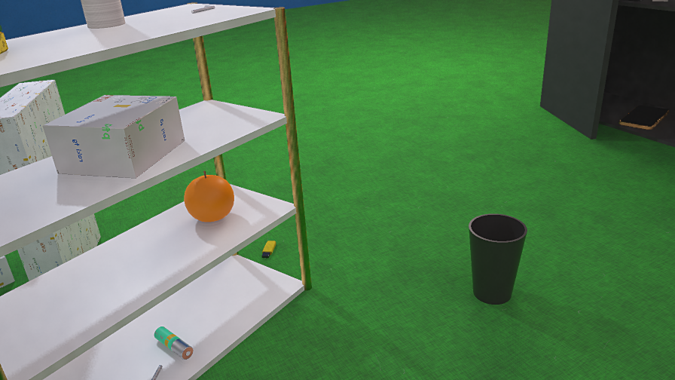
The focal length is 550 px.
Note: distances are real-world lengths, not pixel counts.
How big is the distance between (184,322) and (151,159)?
0.952ft

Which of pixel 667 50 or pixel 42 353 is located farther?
pixel 667 50

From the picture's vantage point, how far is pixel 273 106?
5.549 ft

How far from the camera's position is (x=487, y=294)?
789 millimetres

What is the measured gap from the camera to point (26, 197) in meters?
0.549

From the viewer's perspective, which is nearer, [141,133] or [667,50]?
[141,133]

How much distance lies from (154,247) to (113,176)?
0.158 m

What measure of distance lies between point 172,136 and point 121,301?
193mm

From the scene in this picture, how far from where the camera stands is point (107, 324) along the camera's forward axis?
579 mm

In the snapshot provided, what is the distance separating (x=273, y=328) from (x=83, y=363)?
0.251m

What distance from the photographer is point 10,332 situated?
577 millimetres

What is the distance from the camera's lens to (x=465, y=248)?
0.930 m

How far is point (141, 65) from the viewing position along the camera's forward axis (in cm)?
229.1

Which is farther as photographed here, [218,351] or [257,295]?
[257,295]

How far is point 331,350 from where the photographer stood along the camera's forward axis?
0.730 meters

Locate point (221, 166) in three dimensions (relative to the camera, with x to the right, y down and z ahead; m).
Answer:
(-0.181, -0.037, 0.863)

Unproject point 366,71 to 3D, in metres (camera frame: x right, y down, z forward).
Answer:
(0.105, -0.432, 2.004)
